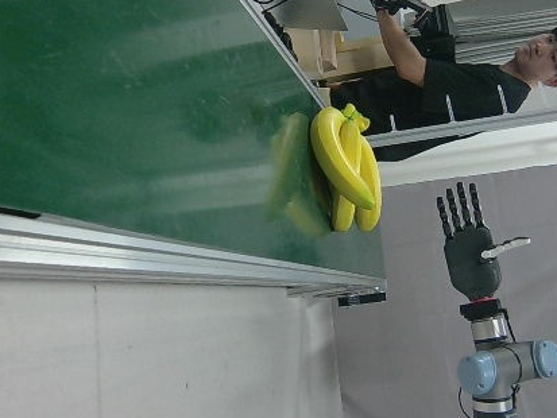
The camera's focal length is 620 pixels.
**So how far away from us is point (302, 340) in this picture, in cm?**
145.1 centimeters.

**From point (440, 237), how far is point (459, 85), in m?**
0.474 meters.

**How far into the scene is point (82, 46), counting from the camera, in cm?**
31.0 centimeters.

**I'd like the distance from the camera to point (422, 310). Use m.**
1.718 meters.

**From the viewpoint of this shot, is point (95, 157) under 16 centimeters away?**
No.

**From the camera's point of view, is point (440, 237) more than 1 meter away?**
Yes.

